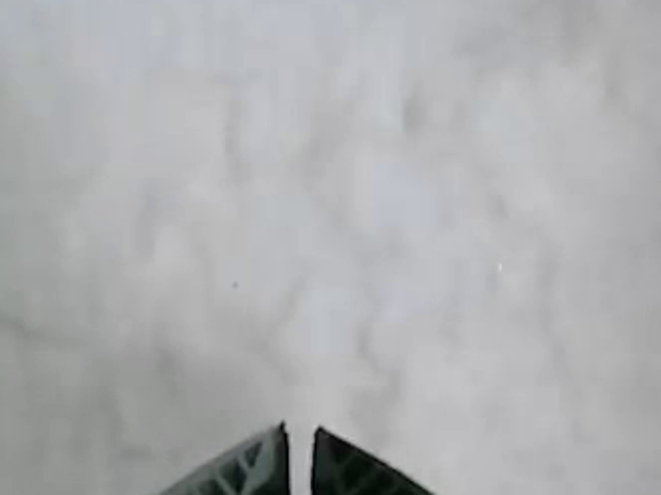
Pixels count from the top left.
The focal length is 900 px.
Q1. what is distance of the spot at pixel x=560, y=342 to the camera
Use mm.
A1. 152

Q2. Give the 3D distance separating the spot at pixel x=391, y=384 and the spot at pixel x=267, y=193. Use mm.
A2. 42

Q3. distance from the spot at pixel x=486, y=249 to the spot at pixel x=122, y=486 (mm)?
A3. 79

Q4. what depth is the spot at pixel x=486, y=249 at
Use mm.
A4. 157

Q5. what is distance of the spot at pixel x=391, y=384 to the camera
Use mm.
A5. 157

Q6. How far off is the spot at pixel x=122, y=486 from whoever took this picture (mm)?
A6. 165

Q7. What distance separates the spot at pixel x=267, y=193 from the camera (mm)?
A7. 166

